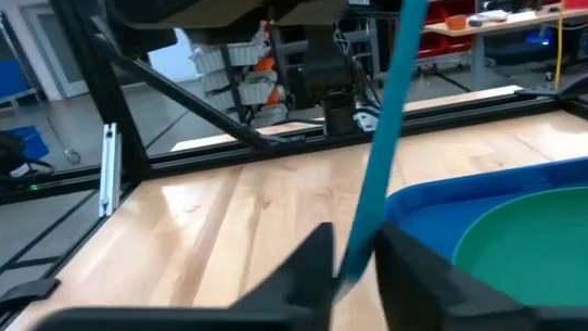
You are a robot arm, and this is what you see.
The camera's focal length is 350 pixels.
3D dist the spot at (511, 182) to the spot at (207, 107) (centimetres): 43
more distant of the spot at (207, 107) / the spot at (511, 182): spot at (207, 107)
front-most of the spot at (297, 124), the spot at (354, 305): spot at (354, 305)
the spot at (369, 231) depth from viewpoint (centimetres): 10
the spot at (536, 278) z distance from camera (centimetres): 25
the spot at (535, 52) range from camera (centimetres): 257
